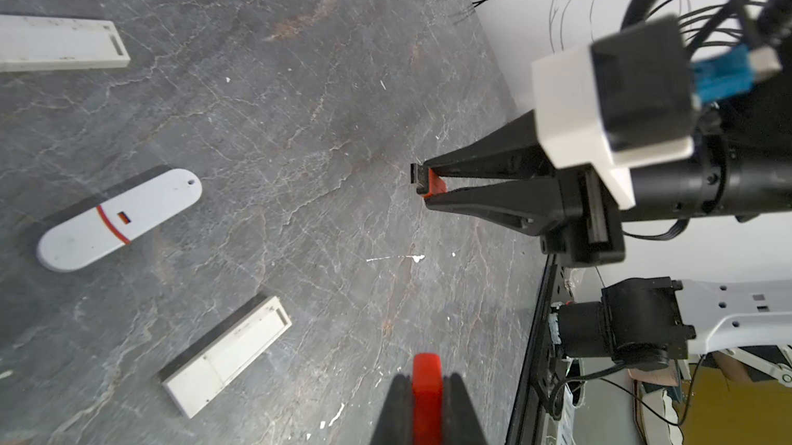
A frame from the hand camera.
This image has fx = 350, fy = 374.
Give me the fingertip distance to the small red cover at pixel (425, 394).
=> around 0.007 meters
